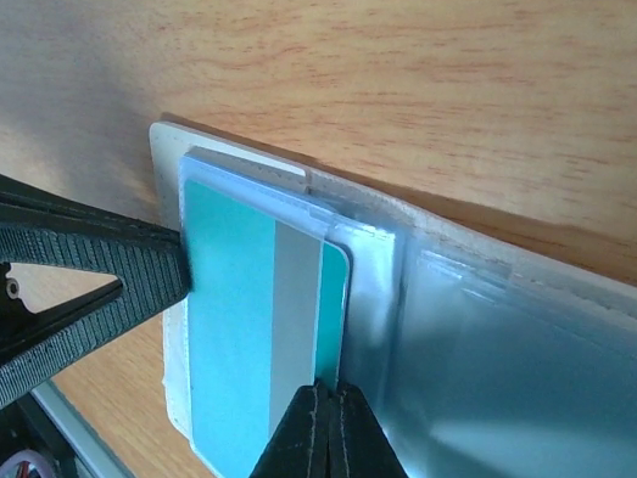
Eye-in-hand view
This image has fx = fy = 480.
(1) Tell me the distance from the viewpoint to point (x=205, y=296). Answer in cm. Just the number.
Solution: 11.9
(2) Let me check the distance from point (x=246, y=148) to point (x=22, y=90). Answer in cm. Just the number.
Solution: 14.9
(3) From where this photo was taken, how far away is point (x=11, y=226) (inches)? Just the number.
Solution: 4.1
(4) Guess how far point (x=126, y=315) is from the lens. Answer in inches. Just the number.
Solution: 4.7
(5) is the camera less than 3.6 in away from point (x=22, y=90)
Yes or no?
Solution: no
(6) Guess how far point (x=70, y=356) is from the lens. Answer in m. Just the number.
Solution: 0.118
